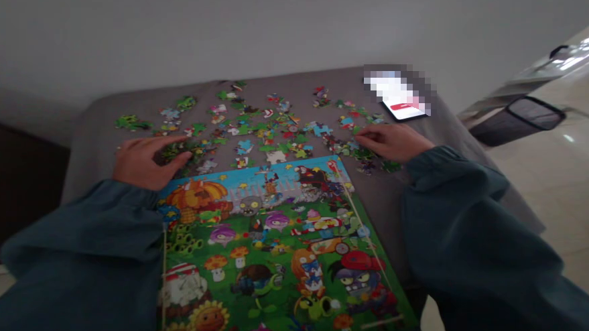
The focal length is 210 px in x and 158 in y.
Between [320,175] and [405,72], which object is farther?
[405,72]

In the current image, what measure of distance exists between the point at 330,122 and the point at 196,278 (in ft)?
1.226

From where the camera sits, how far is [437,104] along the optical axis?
0.413 m

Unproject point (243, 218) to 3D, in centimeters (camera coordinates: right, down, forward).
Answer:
(-7.4, 10.3, 32.1)

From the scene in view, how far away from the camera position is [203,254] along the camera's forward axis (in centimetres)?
29.5

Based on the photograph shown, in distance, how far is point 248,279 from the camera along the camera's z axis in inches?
11.31

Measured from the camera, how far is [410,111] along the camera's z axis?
1.329ft

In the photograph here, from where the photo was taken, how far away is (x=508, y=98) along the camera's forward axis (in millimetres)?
1091

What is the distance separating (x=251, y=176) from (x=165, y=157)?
0.493ft

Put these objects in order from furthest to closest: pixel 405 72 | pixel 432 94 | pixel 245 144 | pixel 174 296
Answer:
pixel 405 72
pixel 432 94
pixel 245 144
pixel 174 296

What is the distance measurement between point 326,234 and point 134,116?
0.420m

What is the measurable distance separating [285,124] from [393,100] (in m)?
0.229

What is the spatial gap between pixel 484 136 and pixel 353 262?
4.605ft

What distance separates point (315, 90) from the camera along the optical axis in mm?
432

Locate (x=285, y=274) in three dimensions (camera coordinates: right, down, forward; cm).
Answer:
(-1.1, 18.6, 29.2)

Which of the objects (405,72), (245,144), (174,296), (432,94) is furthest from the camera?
(405,72)

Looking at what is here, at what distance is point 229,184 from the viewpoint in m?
0.343

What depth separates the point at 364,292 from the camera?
286mm

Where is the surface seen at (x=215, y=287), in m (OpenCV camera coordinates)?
(-0.098, 0.200, 0.280)

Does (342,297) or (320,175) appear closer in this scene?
(342,297)

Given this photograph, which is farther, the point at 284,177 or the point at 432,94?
the point at 432,94

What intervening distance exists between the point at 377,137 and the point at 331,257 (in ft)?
0.836

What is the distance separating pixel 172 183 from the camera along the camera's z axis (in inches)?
13.24
